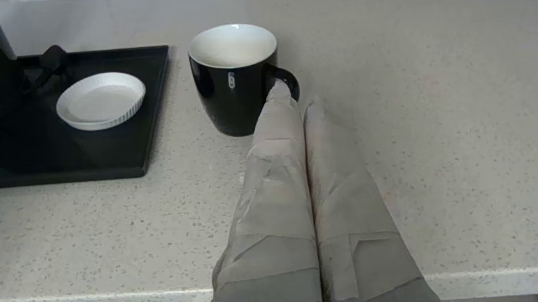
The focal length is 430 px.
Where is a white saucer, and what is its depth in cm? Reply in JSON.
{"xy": [99, 103], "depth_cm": 46.1}
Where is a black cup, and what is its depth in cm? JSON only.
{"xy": [234, 48], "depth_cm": 43.4}
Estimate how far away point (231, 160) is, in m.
0.396
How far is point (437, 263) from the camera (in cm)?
31.6
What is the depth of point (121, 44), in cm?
56.5
